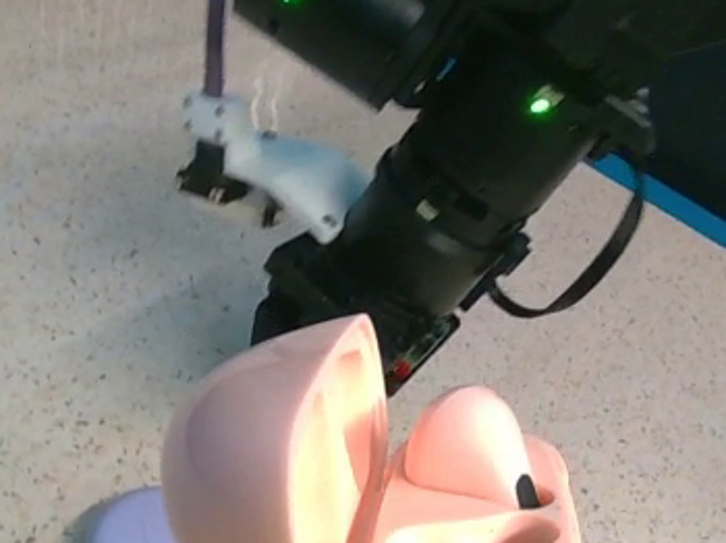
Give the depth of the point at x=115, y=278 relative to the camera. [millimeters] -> 434 mm
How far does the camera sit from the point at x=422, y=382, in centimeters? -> 43.0 cm
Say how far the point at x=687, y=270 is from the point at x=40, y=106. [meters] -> 0.466 m
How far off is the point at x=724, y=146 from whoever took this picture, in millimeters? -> 687 mm
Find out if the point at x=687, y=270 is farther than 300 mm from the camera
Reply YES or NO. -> YES
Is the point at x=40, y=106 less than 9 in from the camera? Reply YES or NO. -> NO
